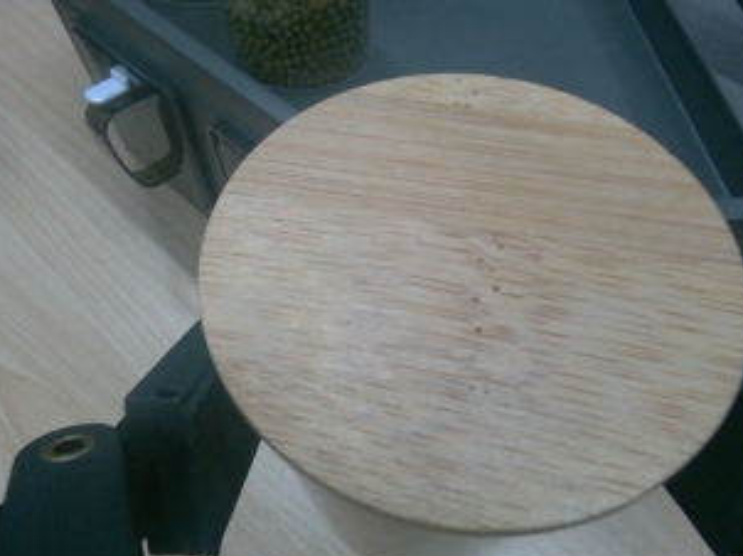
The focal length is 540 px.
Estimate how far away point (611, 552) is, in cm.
23.1
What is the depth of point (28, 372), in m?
0.262
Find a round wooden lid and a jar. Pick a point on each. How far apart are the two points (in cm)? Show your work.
Round wooden lid: pixel (473, 281), depth ≈ 6.1 cm
Jar: pixel (298, 40), depth ≈ 19.5 cm
Offset in the image plane ≈ 10.2 cm
Depth offset = 19.5 − 6.1 = 13.4 cm
Distance = √(offset in the image plane² + depth offset²) = √(10.2² + 13.4²) = 16.8 cm
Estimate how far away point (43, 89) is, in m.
0.378
